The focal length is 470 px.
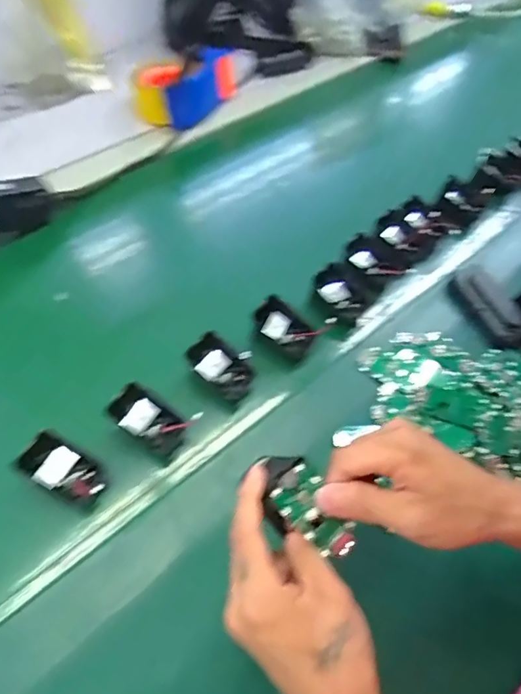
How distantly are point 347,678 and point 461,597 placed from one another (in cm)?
16.8

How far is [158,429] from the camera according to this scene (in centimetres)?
44.2

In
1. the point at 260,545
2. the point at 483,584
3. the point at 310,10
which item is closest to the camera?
the point at 260,545

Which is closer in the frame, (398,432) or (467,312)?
(398,432)

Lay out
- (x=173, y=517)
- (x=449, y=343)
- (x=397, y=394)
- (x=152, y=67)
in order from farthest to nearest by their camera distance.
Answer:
(x=152, y=67)
(x=449, y=343)
(x=397, y=394)
(x=173, y=517)

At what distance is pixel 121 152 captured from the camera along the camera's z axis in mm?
683

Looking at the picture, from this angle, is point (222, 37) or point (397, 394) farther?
point (222, 37)

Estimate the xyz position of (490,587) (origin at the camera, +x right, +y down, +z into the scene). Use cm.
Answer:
(18.2, 19.0, 37.1)

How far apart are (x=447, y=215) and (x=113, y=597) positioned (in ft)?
1.978

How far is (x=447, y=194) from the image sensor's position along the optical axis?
63.8cm

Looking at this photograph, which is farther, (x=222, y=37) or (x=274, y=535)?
(x=222, y=37)

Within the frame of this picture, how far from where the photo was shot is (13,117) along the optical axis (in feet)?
2.382

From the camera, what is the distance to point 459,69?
1.167m

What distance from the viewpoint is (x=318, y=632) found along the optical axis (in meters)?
0.261

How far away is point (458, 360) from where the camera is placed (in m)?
0.506

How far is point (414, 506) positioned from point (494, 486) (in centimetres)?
5.6

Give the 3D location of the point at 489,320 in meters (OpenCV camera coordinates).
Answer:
(0.257, -0.030, 0.530)

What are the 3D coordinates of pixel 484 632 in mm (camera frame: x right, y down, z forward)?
(175, 224, 366)

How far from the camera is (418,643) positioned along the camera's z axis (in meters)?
0.373

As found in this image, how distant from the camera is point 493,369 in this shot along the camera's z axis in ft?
1.649

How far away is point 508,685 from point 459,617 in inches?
2.16

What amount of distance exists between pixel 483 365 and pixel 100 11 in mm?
1587

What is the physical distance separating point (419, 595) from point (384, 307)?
0.960ft
